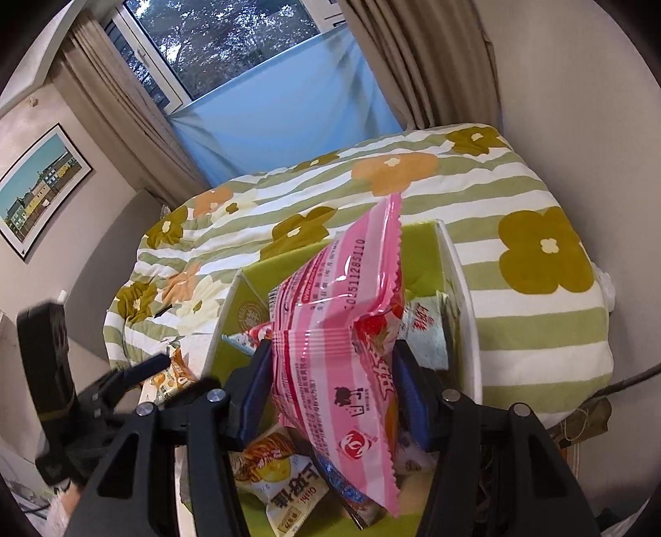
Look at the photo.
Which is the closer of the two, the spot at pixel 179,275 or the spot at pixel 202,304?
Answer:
The spot at pixel 202,304.
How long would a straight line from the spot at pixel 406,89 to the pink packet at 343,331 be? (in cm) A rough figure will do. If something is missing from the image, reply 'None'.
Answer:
108 cm.
